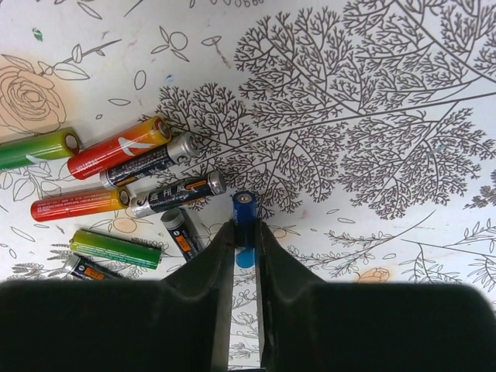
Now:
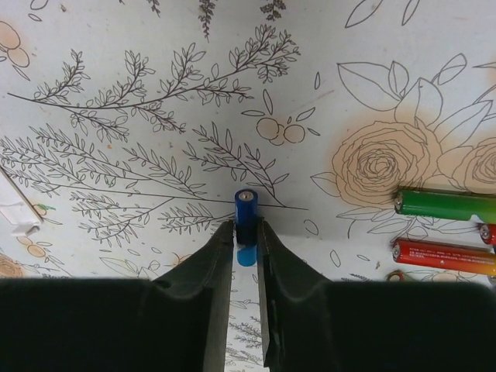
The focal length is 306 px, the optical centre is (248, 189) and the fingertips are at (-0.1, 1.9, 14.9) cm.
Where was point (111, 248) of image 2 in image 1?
out of view
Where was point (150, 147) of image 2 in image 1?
out of view
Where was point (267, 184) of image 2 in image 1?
out of view
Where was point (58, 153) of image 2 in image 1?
out of view
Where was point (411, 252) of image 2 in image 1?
[38, 208]
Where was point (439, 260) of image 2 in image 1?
[63, 208]
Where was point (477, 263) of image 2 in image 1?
[95, 200]
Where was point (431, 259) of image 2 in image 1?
[57, 209]
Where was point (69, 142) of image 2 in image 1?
out of view
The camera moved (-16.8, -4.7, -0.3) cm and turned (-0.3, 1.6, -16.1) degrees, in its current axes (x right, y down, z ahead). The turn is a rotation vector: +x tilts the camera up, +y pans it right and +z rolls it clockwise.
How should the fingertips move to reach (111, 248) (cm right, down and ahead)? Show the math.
In image 1: out of view, so can't triangulate
Depth by eye ~ 18.1 cm
Right of the camera = (x - centre x) * depth / focal length = (111 - 248) * 18.1 / 306 = -8.1 cm
Down from the camera = (y - centre y) * depth / focal length = (248 - 189) * 18.1 / 306 = 3.5 cm
Offset = (right, down, depth) - fingertips = (-8.1, 3.5, 18.1) - (-0.1, 1.9, 14.9) = (-8.0, 1.6, 3.2) cm
Would the fingertips close on that exact spot? no
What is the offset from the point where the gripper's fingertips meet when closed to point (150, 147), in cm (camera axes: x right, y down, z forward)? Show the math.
In image 1: out of view, so can't triangulate
Depth by eye ~ 13.4 cm
Right of the camera = (x - centre x) * depth / focal length = (150 - 248) * 13.4 / 306 = -4.3 cm
Down from the camera = (y - centre y) * depth / focal length = (147 - 189) * 13.4 / 306 = -1.8 cm
Offset = (right, down, depth) - fingertips = (-4.3, -1.8, 13.4) - (-0.1, 1.9, 14.9) = (-4.2, -3.7, -1.5) cm
Would the fingertips close on that exact spot? no
